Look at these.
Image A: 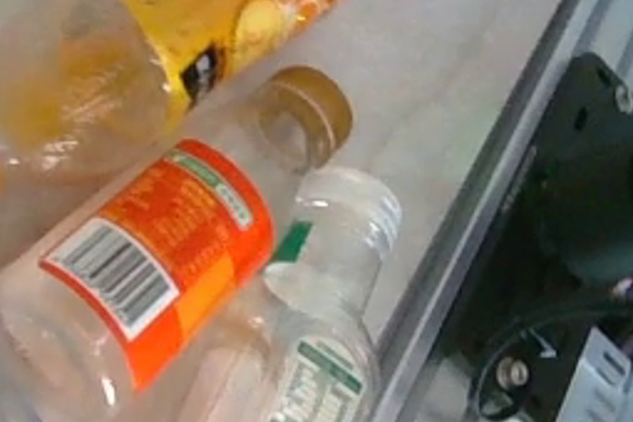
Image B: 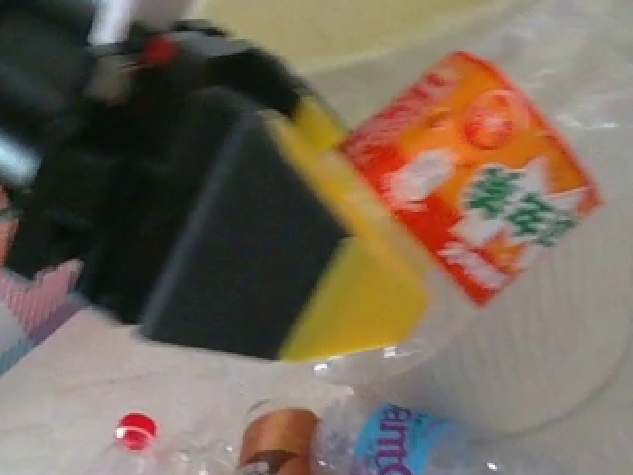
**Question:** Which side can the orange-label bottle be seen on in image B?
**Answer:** Right.

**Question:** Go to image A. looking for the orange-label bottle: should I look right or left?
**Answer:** Left.

